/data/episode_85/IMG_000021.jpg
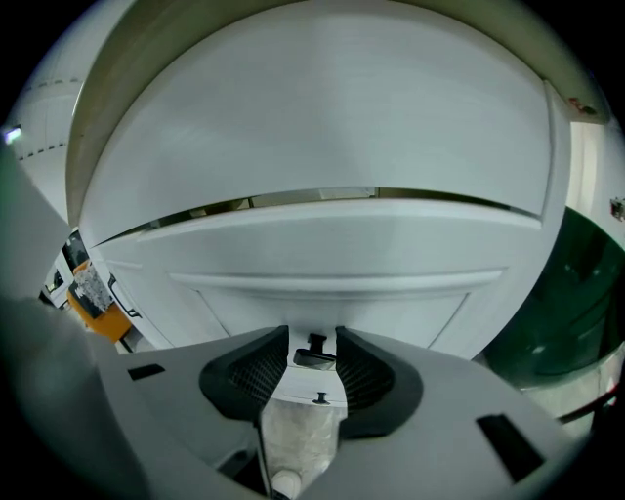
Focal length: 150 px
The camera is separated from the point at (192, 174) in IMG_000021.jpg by 55 millimetres.
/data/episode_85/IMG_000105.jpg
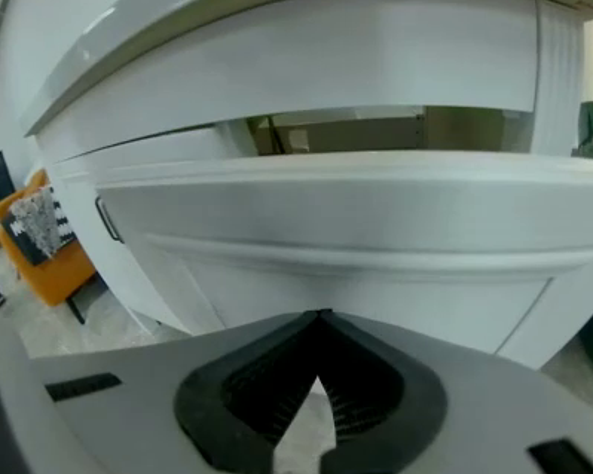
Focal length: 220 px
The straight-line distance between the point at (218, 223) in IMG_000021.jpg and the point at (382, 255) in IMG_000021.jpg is 96 millimetres.
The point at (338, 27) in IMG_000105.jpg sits 117 millimetres from the camera.
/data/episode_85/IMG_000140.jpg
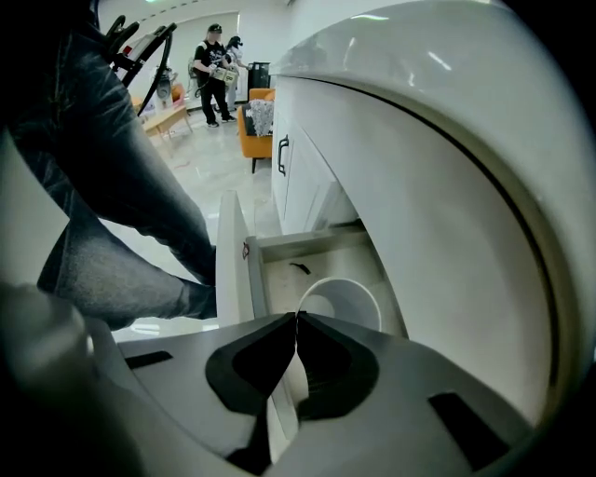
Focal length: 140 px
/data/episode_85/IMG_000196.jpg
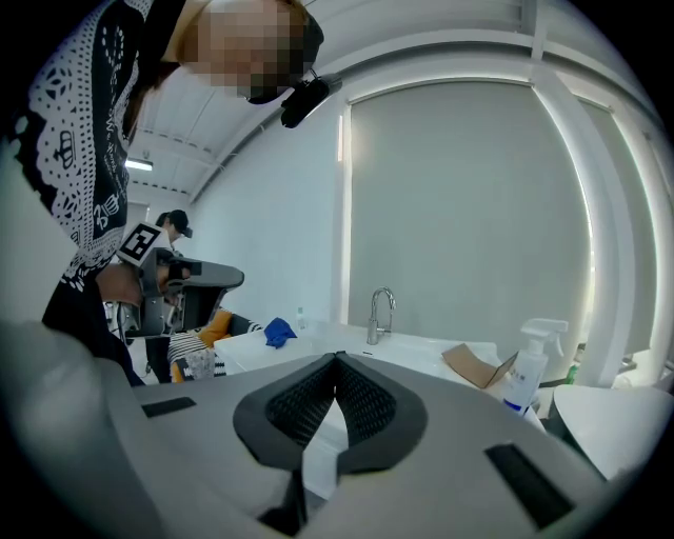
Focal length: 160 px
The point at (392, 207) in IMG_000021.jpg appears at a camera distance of 64 millimetres.
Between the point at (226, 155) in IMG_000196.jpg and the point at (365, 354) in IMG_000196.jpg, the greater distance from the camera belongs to the point at (226, 155) in IMG_000196.jpg.
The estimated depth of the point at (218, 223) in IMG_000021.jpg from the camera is 83 millimetres.
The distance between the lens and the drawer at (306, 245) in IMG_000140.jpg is 228 millimetres.
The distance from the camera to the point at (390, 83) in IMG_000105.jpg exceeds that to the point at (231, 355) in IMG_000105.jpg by 61 millimetres.
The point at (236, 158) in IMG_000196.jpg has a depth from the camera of 1657 millimetres.
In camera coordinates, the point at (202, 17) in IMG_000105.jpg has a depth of 126 millimetres.
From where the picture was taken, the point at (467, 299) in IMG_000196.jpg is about 667 millimetres away.
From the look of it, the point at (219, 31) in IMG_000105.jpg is 142 millimetres from the camera.
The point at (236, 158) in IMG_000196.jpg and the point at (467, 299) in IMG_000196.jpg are 2856 millimetres apart.
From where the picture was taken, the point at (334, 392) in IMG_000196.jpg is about 100 millimetres away.
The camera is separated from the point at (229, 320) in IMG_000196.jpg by 1304 millimetres.
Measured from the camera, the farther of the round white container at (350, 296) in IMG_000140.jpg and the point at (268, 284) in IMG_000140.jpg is the point at (268, 284) in IMG_000140.jpg.
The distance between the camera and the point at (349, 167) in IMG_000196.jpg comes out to 985 millimetres.
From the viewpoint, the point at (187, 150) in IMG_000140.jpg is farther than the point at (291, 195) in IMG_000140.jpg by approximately 807 millimetres.
